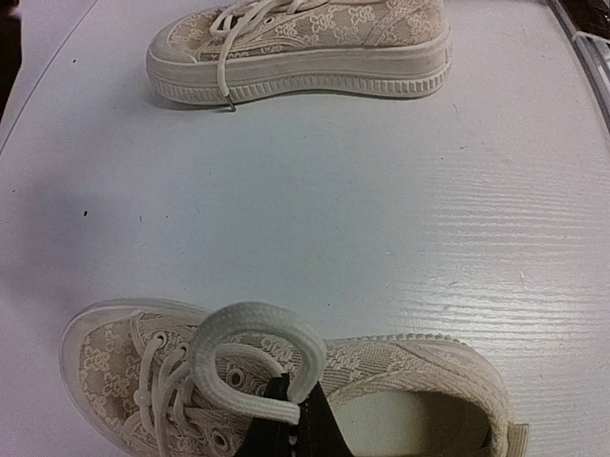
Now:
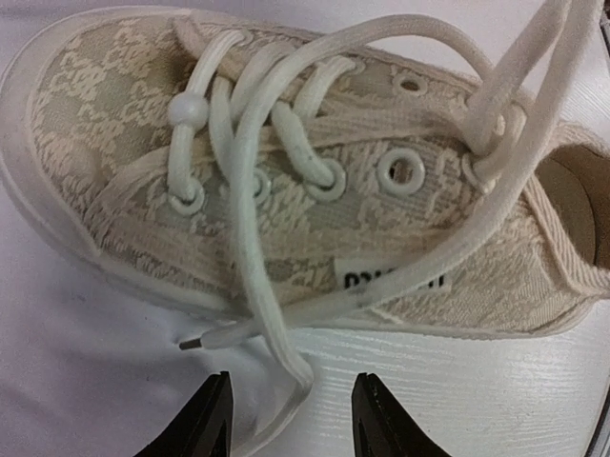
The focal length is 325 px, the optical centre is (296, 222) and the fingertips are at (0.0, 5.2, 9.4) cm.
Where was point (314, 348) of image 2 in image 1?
out of view
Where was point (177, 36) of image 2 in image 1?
[132, 339]
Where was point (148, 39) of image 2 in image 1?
[121, 336]
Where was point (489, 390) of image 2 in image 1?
out of view
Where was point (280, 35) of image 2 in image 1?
[179, 337]
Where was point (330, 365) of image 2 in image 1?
out of view
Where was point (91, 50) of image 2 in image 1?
[97, 344]
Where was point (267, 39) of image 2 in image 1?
[172, 341]
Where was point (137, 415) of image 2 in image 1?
out of view
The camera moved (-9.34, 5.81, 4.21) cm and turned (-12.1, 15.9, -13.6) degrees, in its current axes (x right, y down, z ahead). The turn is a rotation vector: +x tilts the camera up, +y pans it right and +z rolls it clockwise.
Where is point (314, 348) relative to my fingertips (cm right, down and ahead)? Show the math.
In image 1: out of view, so can't triangulate
Estimated depth ≈ 11.8 cm
Right of the camera ≈ 0.7 cm
Down from the camera ≈ 4.8 cm
Offset = (right, down, depth) - fingertips = (0.7, 4.8, 11.8) - (0.0, 5.2, 9.4) = (0.7, -0.4, 2.4) cm
Between the fingers? no
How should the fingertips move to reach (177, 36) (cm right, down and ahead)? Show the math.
In image 1: (132, 339)
Lens distortion: too large to triangulate
Estimated depth ≈ 8.0 cm
Right of the camera ≈ -3.5 cm
Down from the camera ≈ -5.4 cm
Offset = (right, down, depth) - fingertips = (-3.5, -5.4, 8.0) - (0.0, 5.2, 9.4) = (-3.5, -10.6, -1.4) cm
Between the fingers? no
